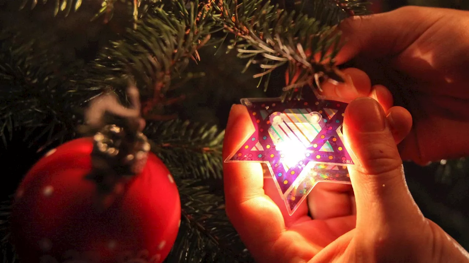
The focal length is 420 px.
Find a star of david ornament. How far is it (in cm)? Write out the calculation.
Pixel: (297, 144)
Edge pixels: (241, 102), (350, 180)
Apparent size = sqrt((350 - 241)**2 + (180 - 102)**2) = 134 px
Actual size ~ 6.0 cm
Distance = focal length * actual size / apparent size = 420 * 6.0 / 134 = 18.8 cm
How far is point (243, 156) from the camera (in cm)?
18.8
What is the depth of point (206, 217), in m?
0.200
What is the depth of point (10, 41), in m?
0.186
